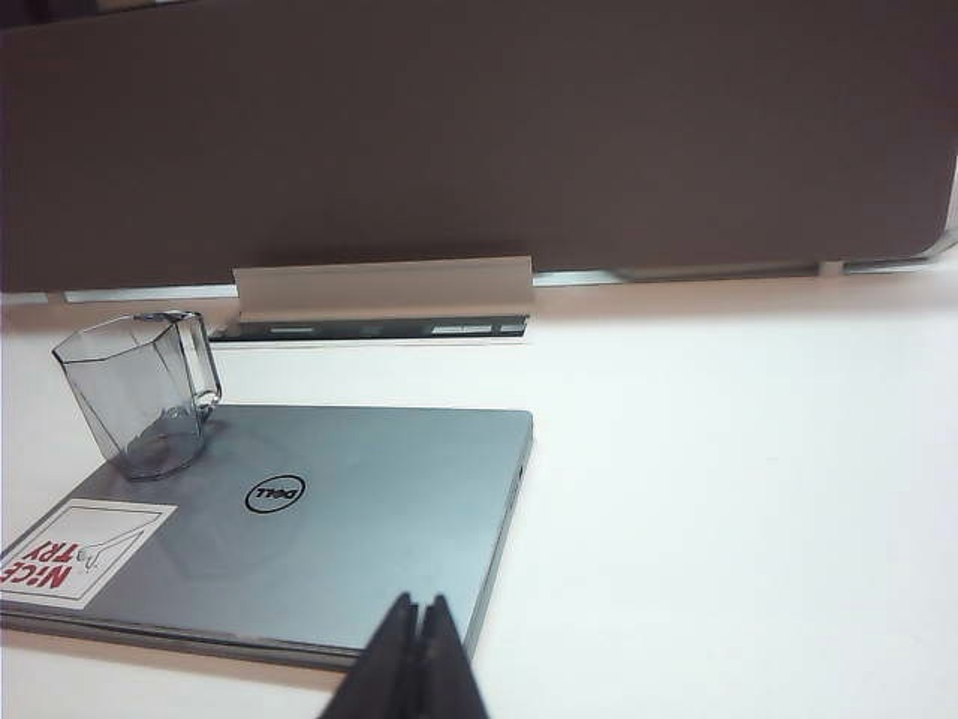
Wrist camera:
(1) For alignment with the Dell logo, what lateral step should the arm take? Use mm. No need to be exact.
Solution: left 143
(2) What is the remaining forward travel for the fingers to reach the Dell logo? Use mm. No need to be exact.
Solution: 284
